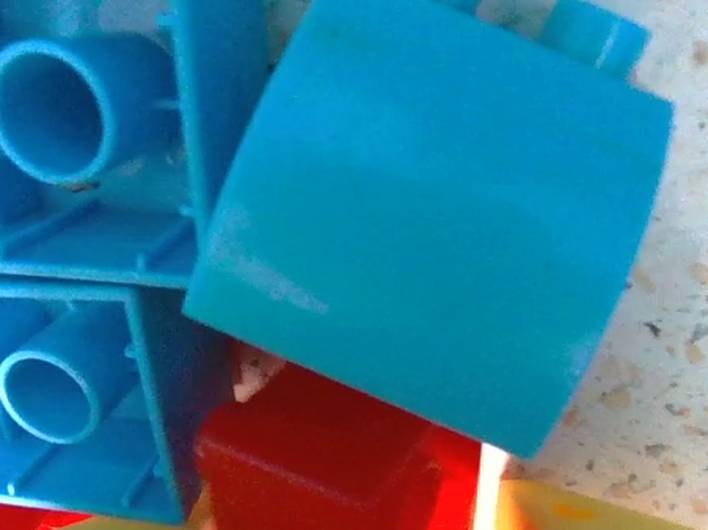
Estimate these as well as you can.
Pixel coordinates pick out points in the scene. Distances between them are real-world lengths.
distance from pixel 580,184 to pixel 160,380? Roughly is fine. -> 48 mm
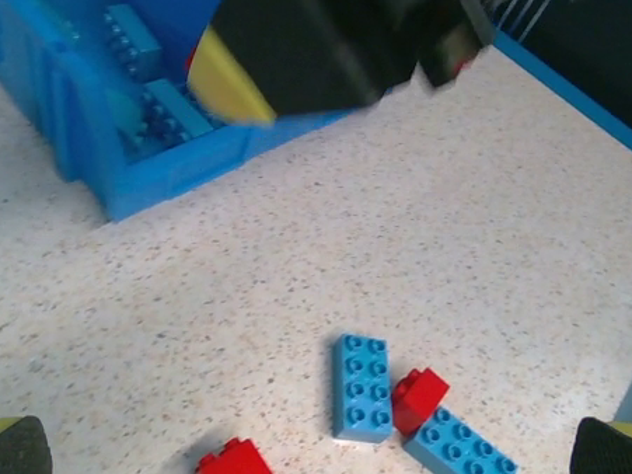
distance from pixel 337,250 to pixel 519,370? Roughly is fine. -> 164 mm
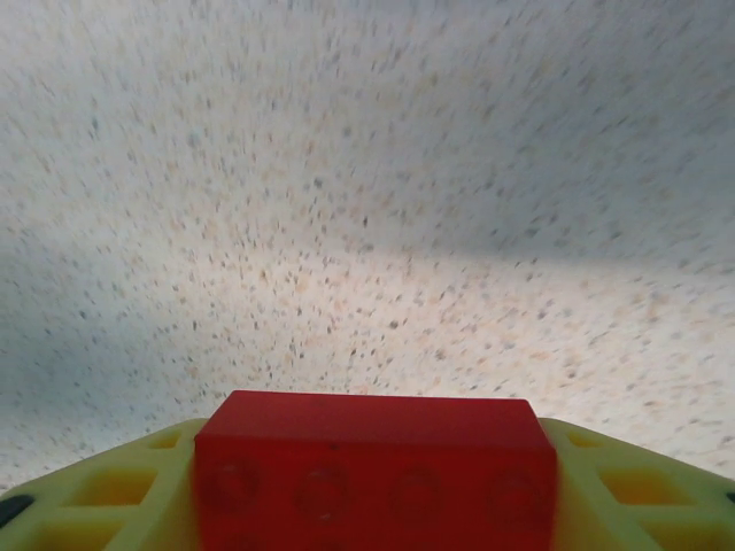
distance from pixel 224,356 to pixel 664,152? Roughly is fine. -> 214 mm
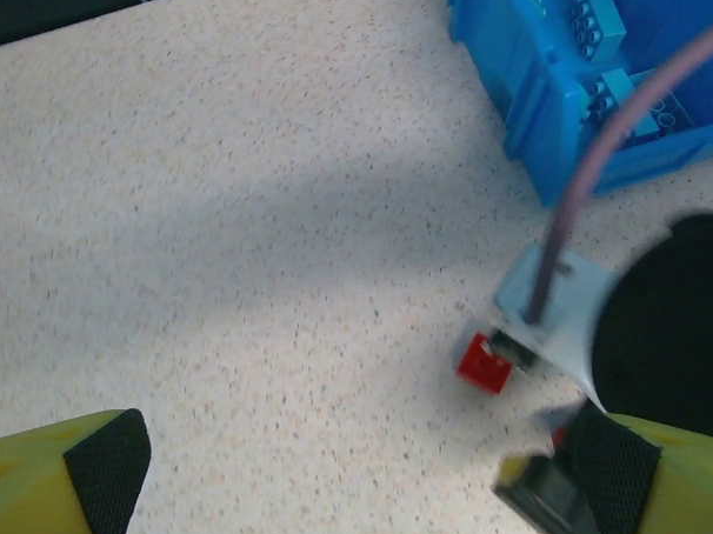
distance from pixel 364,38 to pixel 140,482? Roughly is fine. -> 450 mm
